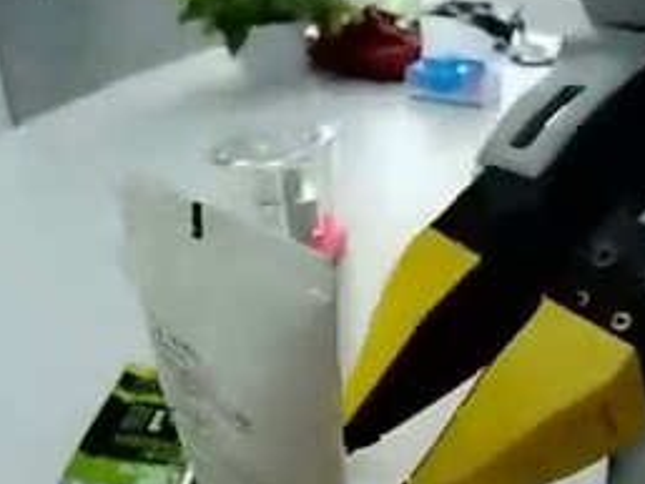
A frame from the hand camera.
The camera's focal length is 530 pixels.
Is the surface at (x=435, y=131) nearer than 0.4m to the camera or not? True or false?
false
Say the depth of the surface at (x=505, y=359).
The surface at (x=505, y=359) sits 0.086m from the camera.
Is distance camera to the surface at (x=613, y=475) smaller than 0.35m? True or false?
true
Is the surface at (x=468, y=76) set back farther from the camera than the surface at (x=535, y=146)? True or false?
true
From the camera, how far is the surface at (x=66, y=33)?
Seen from the camera, the surface at (x=66, y=33) lies at a depth of 2.616m.
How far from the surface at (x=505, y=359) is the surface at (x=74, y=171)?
The distance of the surface at (x=74, y=171) from the surface at (x=505, y=359) is about 0.739m.
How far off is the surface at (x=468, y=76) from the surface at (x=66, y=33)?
Measured in 3D, the distance from the surface at (x=66, y=33) to the surface at (x=468, y=76) is 2.664m.
